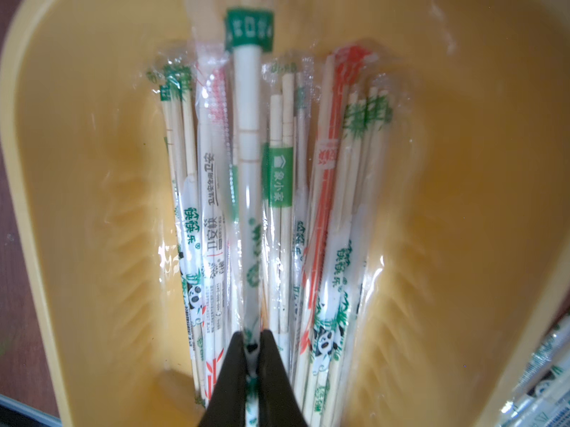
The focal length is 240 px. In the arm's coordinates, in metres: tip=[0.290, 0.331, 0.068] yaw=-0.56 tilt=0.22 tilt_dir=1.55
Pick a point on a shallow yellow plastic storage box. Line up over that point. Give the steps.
Shallow yellow plastic storage box: pixel (431, 375)
Where the gripper would land: (259, 347)
Error right in the picture ≈ 0.073 m
Error up in the picture ≈ -0.017 m
Picture right, in the arm's axes = (cos(yaw), sin(yaw)) = (cos(-0.56), sin(-0.56)) = (0.847, -0.531)
Picture up, in the arm's axes = (-sin(yaw), cos(yaw)) = (0.531, 0.847)
Move = error right × picture right + error up × picture up = 0.073 × (0.847, -0.531) + (-0.017) × (0.531, 0.847) = (0.053, -0.053) m
Goal = tip + move = (0.290, 0.331) + (0.053, -0.053) = (0.343, 0.278) m
Length of the move = √(0.053² + (-0.053)²) = 0.075 m
Lined up already (within 0.02 m)? 0.075 ≥ 0.02, so no
